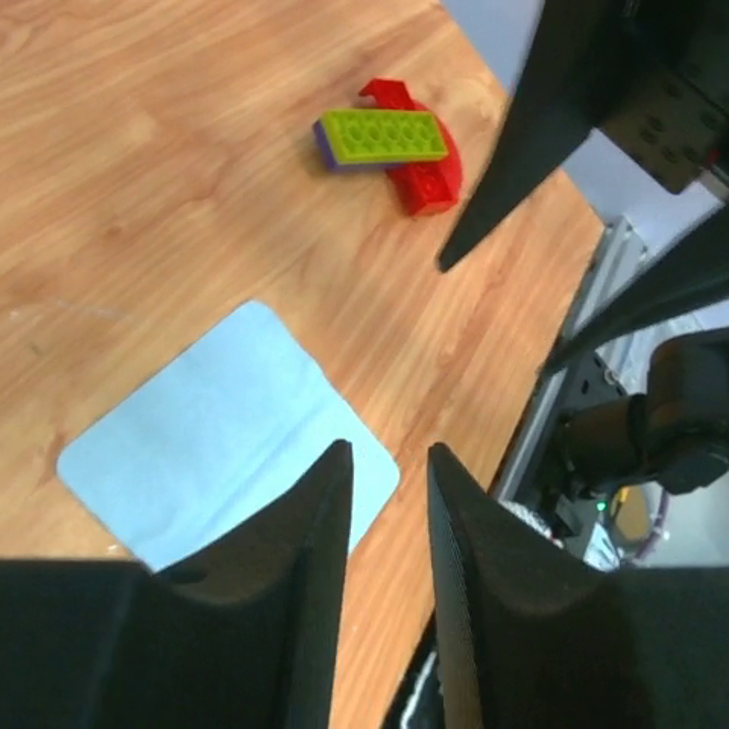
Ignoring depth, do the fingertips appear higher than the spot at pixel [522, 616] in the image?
yes
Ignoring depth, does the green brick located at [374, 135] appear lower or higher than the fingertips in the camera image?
higher
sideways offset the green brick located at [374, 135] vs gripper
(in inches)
0.5in left
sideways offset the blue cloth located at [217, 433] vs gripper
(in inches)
3.3in left
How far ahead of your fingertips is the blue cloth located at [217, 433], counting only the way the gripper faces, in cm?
9.8cm
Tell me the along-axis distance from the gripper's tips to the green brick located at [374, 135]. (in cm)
30.1cm
